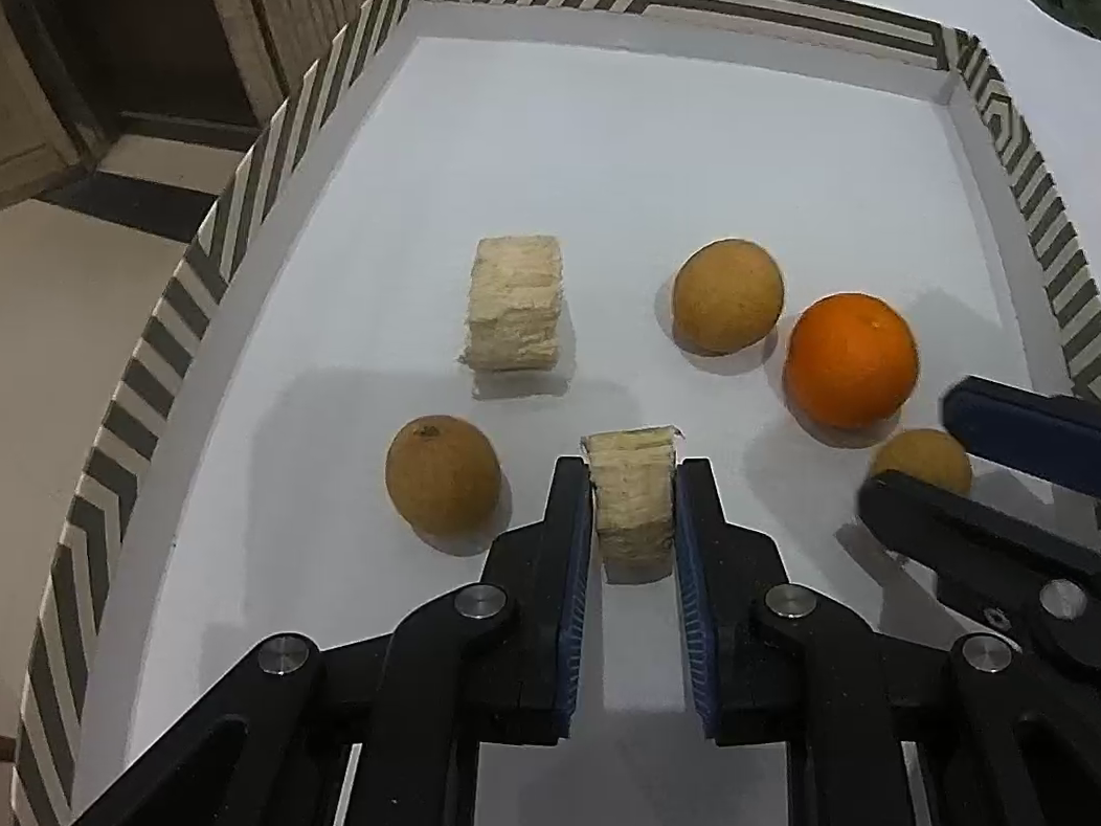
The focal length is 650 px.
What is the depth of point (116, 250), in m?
1.155
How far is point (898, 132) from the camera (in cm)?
21.7
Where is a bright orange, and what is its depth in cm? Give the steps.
Position in the image: (853, 359)
Opposite edges: (851, 293), (851, 427)
Size in pixels = 427 − 293 = 134 px
True size ≈ 3.0 cm
Distance from the camera = focal length × true size ÷ size in pixels = 650 × 3.0 ÷ 134 = 14.6 cm
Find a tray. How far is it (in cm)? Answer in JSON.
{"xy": [637, 114], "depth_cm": 21.1}
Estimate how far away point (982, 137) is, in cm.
20.0
